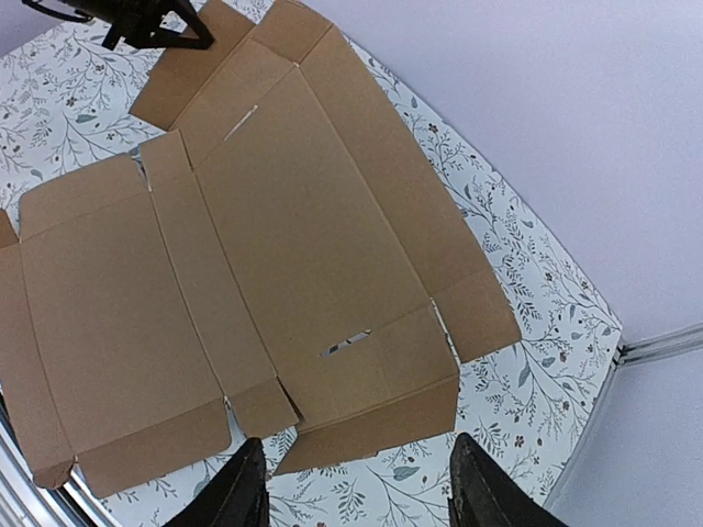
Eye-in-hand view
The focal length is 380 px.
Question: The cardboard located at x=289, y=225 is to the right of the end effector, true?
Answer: no

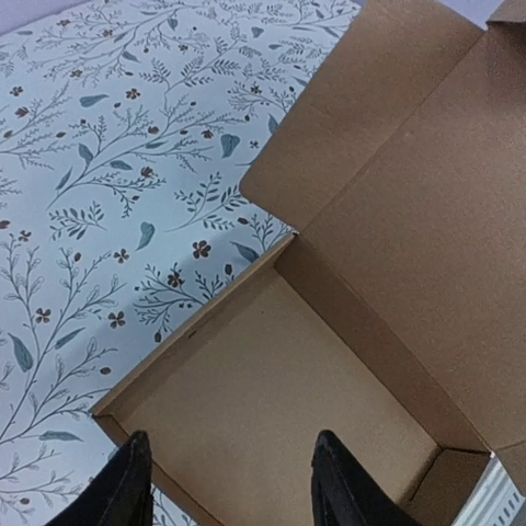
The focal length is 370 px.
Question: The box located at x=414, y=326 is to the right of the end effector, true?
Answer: yes

